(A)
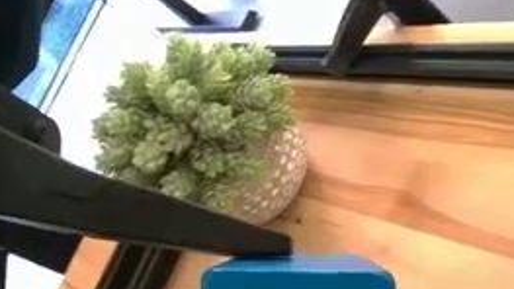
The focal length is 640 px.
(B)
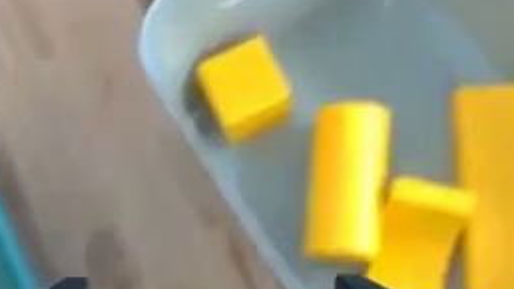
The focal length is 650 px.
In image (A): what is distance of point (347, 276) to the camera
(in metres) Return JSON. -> {"result_m": 0.094}
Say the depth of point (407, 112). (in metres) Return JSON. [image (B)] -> {"result_m": 0.299}
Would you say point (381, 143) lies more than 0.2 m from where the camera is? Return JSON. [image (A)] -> {"result": true}
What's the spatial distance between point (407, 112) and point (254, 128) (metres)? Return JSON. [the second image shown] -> {"result_m": 0.069}
